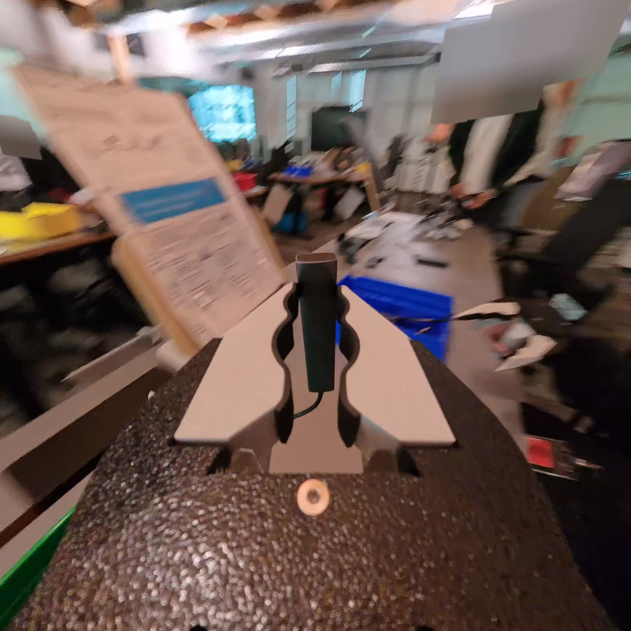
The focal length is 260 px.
**Question:** Is distance camera to the spot at pixel (619, 413) smaller than 190 mm?
**Answer:** no

**Question:** How far from the camera would you say the dark hub at (316, 321) is (mm)? Just the number.
**Answer:** 154

**Question:** Tell me how far into the scene the spot at pixel (492, 231) sits, measured from the camera. (Unit: mm) Just the number.
**Answer:** 1582

**Question:** Who's closer to the camera, the spot at pixel (101, 239) or the spot at pixel (453, 398)?
**Answer:** spot at pixel (453, 398)

**Question:** Please tell me whether the spot at pixel (228, 441) or the spot at pixel (578, 295) is farther from the camera.
**Answer:** spot at pixel (578, 295)

**Question:** Can you tell if the spot at pixel (478, 266) is more than 2300 mm away from the camera?
**Answer:** no

